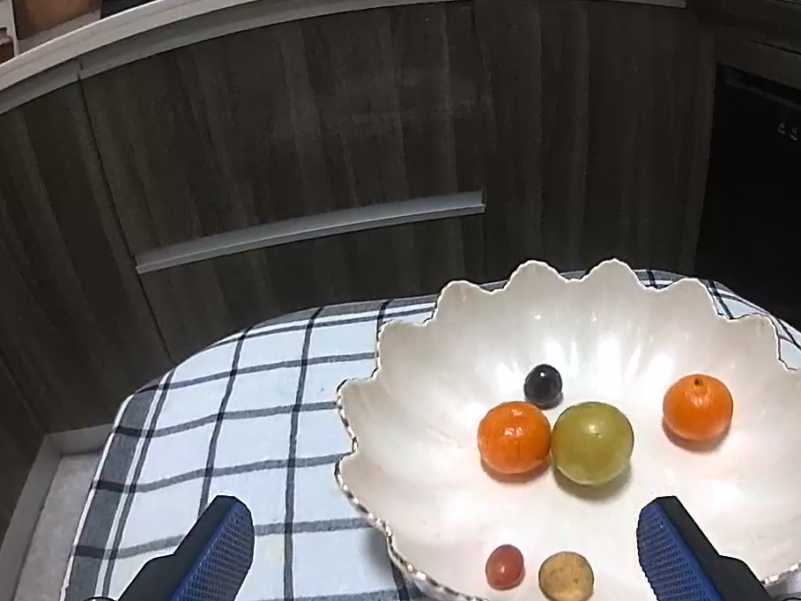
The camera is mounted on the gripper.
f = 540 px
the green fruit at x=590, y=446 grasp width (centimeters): 4.5
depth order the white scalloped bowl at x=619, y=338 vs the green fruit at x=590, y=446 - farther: white scalloped bowl
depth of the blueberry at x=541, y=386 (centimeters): 35.2
